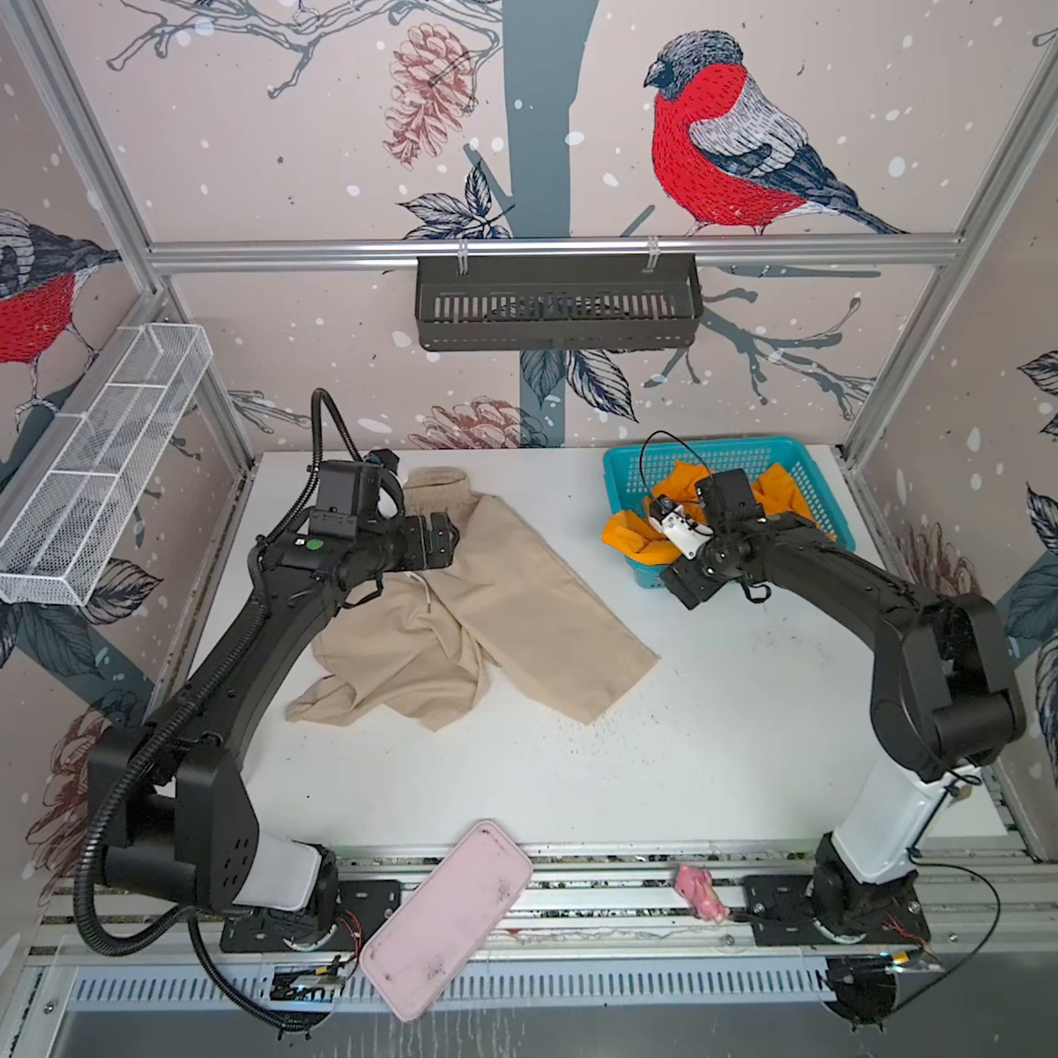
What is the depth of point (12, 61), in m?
0.72
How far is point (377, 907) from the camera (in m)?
0.74
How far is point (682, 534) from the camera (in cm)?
88.2
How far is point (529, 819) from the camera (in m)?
0.81
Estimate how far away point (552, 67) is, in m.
0.80
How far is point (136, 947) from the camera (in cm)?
41.2
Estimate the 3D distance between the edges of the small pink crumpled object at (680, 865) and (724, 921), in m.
0.07
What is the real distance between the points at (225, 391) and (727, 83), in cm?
92.0
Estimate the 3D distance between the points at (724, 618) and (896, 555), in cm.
39.1
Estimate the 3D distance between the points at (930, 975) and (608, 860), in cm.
35.6
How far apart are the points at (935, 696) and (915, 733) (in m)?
0.03
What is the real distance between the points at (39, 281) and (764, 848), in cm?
113.2
